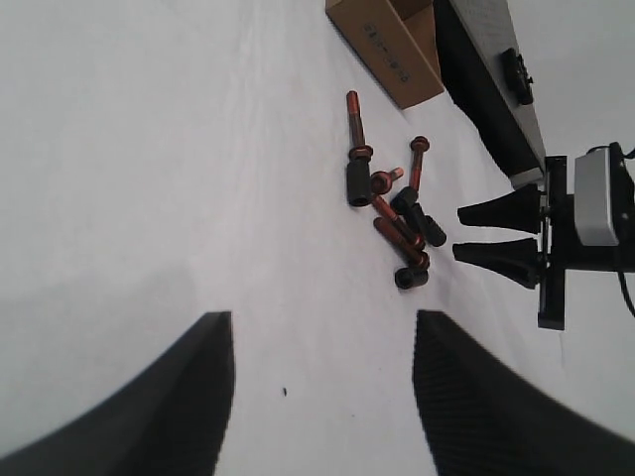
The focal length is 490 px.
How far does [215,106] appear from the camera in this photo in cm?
27.4

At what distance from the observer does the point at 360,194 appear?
0.36m

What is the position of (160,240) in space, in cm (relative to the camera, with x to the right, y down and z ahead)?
(-7.0, 1.1, 21.6)

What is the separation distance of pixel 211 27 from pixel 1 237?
181 millimetres

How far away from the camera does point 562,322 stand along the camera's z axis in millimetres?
357

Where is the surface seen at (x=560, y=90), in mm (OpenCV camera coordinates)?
(502, -262, 1028)

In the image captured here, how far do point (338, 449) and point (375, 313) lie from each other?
0.336 ft

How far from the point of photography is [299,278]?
0.953 ft

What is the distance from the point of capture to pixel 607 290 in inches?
32.06

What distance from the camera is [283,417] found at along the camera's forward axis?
0.806 feet

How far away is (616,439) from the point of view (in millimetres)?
67

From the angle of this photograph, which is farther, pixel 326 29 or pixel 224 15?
pixel 326 29

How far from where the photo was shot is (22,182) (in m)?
0.18

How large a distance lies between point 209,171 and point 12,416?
13.9 cm

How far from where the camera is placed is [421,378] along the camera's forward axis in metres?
0.11

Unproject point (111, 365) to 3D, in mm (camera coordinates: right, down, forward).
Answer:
(-76, 55, 182)

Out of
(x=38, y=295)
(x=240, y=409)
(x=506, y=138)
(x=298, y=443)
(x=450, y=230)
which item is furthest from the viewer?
(x=506, y=138)

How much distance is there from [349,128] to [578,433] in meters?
0.35

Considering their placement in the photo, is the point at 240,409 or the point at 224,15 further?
the point at 224,15

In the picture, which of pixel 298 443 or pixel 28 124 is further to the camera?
pixel 298 443

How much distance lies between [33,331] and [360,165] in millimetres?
257

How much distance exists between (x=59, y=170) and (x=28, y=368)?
7.3 cm

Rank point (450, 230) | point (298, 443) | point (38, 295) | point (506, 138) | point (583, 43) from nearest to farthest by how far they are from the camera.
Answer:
point (38, 295)
point (298, 443)
point (450, 230)
point (506, 138)
point (583, 43)
